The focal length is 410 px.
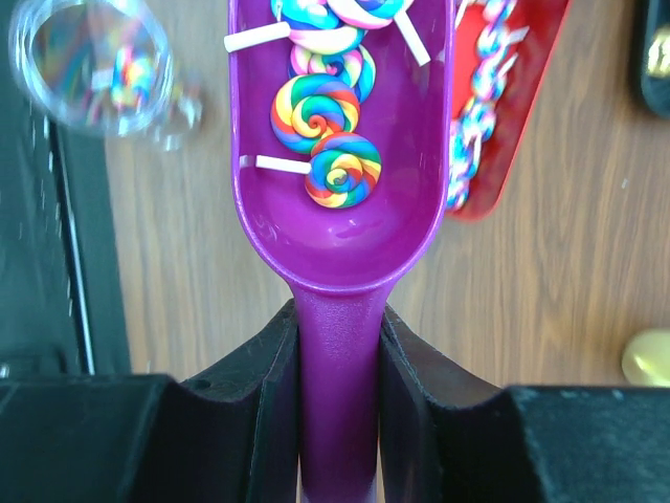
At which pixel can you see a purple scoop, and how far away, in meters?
(345, 225), 0.126 meters

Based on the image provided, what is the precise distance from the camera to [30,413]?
33mm

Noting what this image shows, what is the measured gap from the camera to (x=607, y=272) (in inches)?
15.11

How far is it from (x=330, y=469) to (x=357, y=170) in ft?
0.279

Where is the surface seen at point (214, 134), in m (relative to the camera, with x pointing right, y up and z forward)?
(-0.096, 0.091, 0.304)

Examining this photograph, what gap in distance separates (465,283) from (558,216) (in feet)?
0.340

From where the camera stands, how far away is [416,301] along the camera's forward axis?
1.164 feet

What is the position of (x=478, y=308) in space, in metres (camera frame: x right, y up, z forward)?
(0.121, -0.045, 0.367)

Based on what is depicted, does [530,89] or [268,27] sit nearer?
[268,27]

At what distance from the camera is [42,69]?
180 millimetres

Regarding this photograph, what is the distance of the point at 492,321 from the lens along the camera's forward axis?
37.1 cm

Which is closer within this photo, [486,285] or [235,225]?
[235,225]

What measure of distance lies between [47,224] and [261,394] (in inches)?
11.93

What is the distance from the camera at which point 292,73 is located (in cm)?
11.8

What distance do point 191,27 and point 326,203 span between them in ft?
0.798

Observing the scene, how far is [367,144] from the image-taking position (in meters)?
0.121

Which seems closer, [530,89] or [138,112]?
[138,112]

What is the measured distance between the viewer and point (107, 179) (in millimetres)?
297
